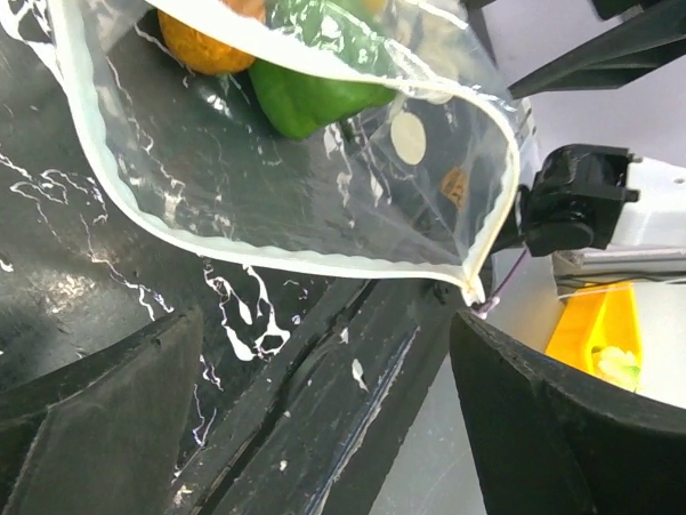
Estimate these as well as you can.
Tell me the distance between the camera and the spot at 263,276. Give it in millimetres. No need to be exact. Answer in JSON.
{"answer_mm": 290}
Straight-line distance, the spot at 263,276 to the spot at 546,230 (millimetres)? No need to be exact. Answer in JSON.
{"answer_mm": 266}
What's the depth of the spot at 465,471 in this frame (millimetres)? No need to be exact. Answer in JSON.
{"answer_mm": 491}
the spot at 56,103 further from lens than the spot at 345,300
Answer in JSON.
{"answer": false}
